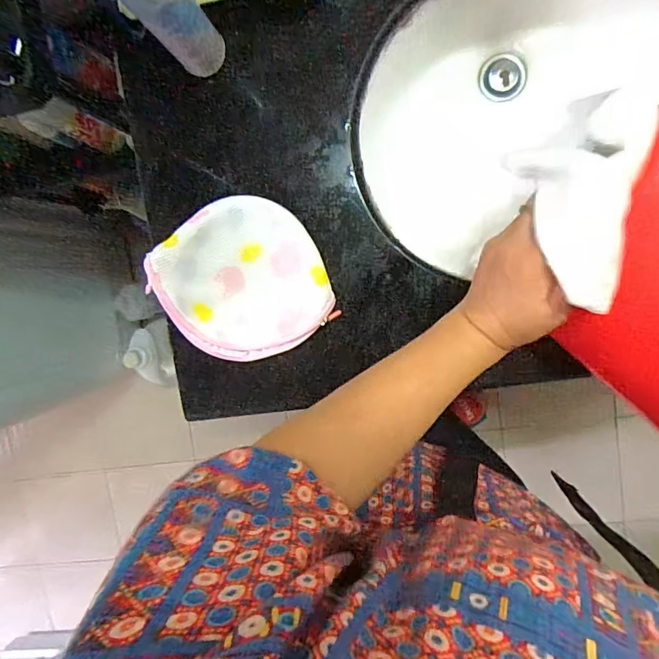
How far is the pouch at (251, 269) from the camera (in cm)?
50.3
